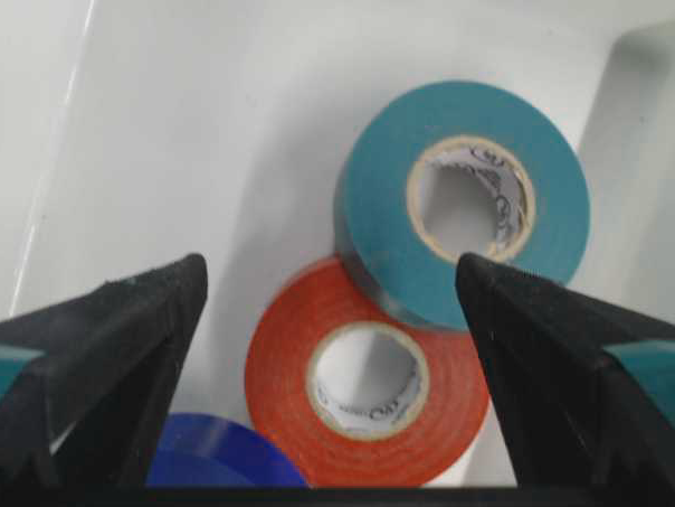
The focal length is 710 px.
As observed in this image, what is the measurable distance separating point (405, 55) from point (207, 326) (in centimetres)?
10.6

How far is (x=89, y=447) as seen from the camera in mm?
126

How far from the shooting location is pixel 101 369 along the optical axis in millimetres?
105

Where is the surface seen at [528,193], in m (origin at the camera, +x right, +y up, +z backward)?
(0.051, 0.016, -0.190)

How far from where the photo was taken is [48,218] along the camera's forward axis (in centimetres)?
22.2

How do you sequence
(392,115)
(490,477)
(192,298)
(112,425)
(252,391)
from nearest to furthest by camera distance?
(112,425)
(192,298)
(392,115)
(252,391)
(490,477)

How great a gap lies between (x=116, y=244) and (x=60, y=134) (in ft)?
0.124

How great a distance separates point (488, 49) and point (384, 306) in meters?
0.086

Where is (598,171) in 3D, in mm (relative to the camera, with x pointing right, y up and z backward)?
(82, 26, -224)

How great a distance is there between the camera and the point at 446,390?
0.212 meters

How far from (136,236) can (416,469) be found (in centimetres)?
11.3

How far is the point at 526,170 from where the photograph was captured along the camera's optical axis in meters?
0.190

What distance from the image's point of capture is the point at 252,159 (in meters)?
0.222

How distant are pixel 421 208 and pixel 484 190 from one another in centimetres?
2.0

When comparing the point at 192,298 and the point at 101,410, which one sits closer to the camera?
the point at 101,410

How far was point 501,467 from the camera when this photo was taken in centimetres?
23.8

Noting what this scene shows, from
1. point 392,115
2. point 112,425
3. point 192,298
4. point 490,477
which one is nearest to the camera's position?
point 112,425

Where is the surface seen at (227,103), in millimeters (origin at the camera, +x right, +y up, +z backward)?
(-34, 46, -219)

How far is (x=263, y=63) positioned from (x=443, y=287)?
0.089 m

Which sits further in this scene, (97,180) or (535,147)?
(97,180)

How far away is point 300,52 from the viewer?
8.57 inches

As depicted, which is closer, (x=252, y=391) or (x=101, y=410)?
(x=101, y=410)

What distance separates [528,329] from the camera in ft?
0.404
